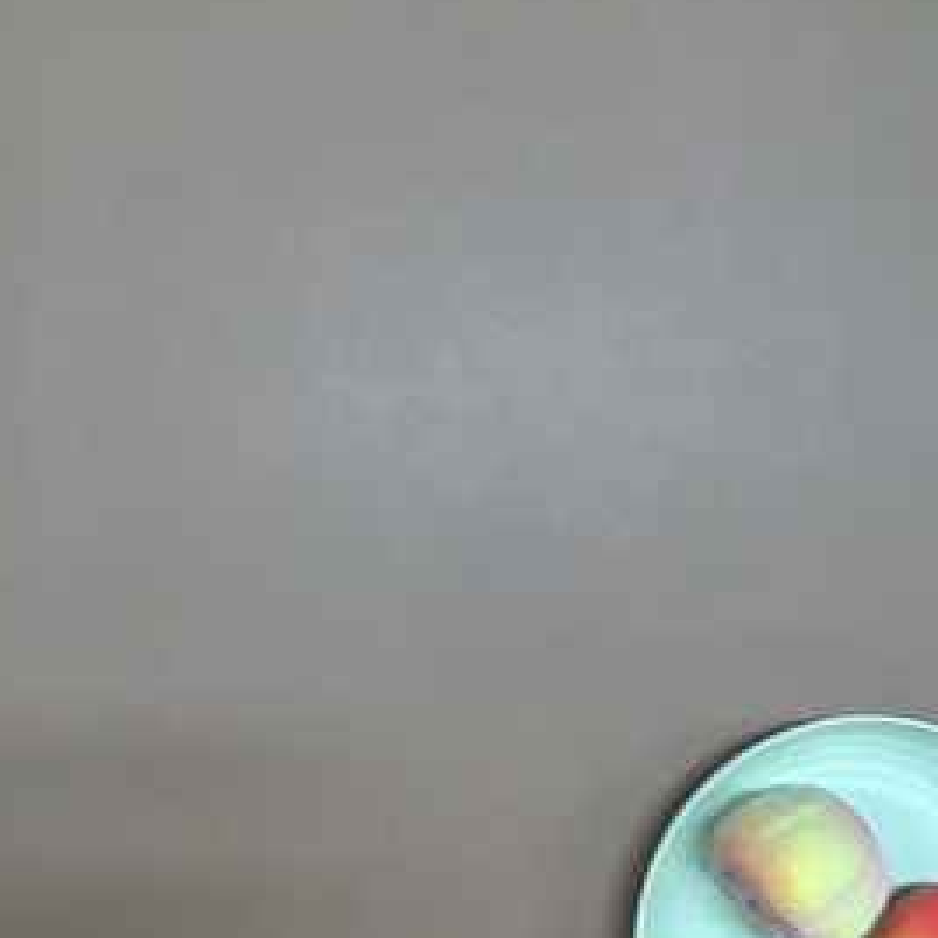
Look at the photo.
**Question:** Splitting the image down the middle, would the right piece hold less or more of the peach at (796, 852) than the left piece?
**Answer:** more

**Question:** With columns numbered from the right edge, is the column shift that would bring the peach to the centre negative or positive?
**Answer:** positive

